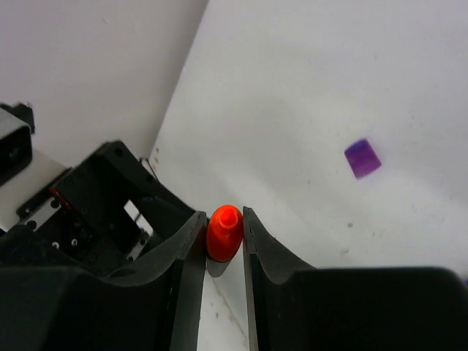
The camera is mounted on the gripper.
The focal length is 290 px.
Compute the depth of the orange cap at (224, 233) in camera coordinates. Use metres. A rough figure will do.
0.13 metres.
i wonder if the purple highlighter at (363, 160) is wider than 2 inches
No.
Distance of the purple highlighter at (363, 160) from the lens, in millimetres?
268 millimetres.
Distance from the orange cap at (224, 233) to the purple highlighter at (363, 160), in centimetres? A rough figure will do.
19 centimetres.
